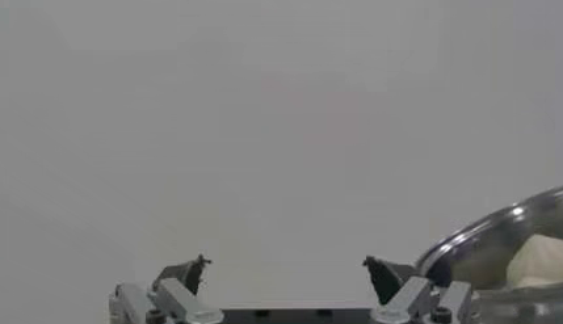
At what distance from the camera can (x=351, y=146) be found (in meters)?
0.659

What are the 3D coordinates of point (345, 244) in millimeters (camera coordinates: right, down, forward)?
(96, 124, 652)

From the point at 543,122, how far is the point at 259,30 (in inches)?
18.11

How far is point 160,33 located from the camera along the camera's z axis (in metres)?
0.647

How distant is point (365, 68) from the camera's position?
0.666m

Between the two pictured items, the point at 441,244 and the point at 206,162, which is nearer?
the point at 441,244

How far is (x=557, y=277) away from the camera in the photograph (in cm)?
37.6

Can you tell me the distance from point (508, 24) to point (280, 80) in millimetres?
368

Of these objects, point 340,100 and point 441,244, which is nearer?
point 441,244

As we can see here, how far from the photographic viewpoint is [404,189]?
660 millimetres

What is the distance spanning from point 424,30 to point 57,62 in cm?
56.2

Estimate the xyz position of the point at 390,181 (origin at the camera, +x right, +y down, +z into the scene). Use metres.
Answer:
(0.164, 0.030, 0.659)

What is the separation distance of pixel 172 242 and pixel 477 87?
0.520 meters

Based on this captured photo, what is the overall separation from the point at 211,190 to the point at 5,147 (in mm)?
316

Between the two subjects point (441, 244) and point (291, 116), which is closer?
point (441, 244)

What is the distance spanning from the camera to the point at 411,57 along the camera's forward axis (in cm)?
67.2

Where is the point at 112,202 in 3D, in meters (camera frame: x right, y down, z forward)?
(-0.253, 0.061, 0.632)

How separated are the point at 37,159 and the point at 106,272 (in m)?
0.198

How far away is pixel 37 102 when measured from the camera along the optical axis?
2.069ft

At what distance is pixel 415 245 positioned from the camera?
2.157 feet

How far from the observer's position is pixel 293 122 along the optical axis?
655 mm
